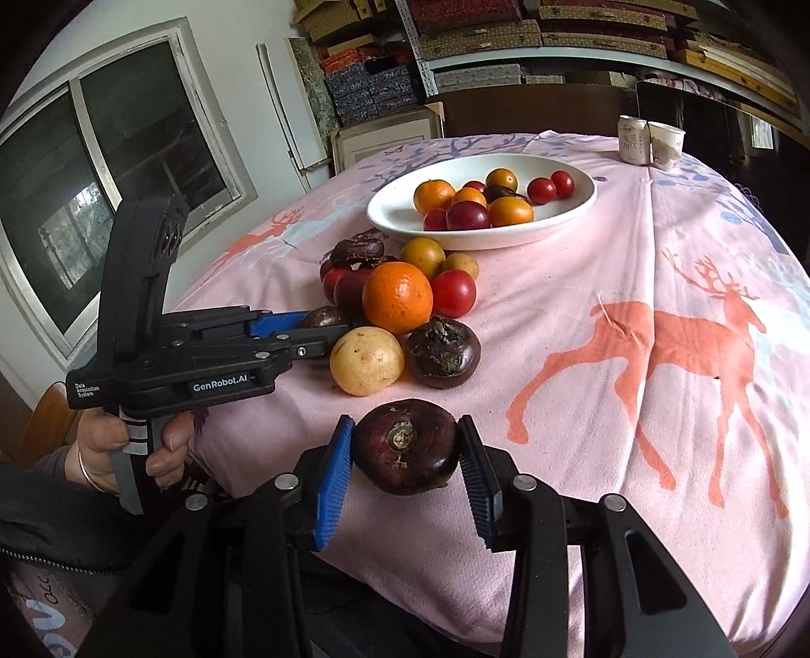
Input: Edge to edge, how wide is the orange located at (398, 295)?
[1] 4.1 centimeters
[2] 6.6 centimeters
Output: [1] 4.1 centimeters
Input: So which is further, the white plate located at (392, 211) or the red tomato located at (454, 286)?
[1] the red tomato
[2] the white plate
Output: [2] the white plate
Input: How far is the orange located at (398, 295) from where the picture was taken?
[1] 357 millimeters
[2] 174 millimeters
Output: [2] 174 millimeters
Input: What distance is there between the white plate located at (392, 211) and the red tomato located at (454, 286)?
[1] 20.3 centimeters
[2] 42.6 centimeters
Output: [1] 20.3 centimeters
